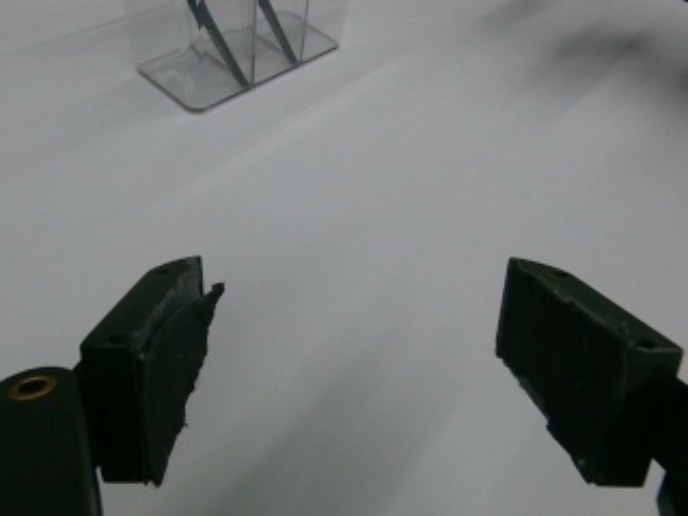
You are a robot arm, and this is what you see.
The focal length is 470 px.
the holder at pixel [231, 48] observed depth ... 25 cm
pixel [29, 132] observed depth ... 23 cm
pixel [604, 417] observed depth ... 8 cm
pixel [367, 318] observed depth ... 20 cm
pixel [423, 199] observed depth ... 25 cm
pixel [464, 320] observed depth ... 21 cm
